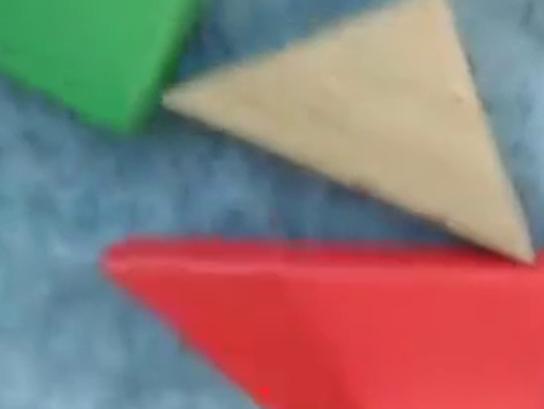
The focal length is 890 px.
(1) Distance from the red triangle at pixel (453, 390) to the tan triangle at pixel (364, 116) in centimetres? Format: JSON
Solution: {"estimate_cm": 3.9}
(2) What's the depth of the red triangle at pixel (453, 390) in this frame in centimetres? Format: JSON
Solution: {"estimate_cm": 11.7}
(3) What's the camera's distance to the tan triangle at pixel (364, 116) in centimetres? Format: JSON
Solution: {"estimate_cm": 10.5}
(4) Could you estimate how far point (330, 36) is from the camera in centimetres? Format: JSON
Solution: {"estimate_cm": 10.4}
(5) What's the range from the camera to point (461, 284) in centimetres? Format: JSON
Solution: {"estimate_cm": 11.0}
